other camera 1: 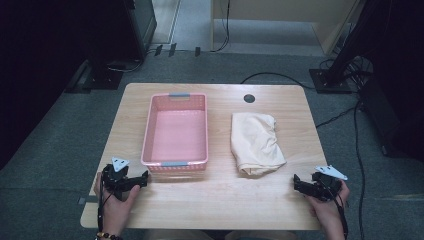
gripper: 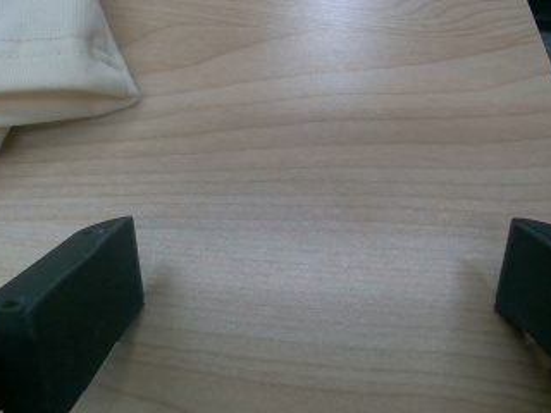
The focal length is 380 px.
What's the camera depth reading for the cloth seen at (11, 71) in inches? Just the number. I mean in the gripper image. 4.2
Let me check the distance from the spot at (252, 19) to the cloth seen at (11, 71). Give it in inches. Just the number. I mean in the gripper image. 3.3
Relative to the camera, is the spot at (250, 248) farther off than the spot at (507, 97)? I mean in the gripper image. No
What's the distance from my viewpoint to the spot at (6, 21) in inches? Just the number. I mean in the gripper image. 4.4
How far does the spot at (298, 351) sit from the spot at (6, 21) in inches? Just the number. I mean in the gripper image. 4.9
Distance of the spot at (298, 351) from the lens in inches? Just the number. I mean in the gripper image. 3.6
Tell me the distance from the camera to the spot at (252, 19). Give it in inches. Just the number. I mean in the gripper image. 5.8
